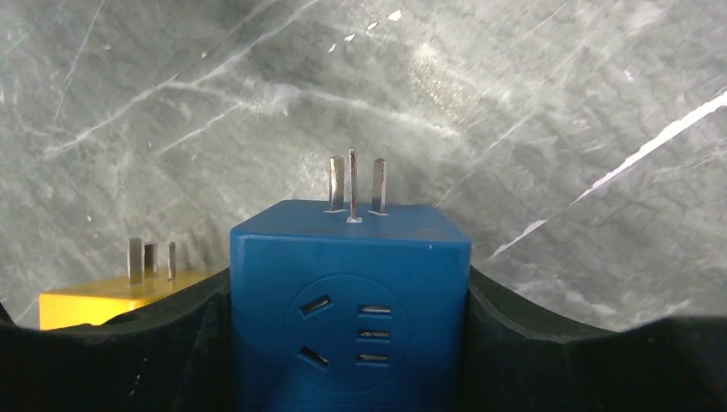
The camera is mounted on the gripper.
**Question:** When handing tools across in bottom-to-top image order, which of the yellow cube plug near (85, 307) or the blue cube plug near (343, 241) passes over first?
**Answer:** the yellow cube plug

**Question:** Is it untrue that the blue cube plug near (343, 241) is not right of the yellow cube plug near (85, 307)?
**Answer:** yes

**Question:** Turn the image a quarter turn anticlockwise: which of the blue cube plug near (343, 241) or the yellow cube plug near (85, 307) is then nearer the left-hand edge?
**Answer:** the blue cube plug

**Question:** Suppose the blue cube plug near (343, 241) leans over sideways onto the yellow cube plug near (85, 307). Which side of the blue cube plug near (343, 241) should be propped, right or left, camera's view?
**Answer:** left

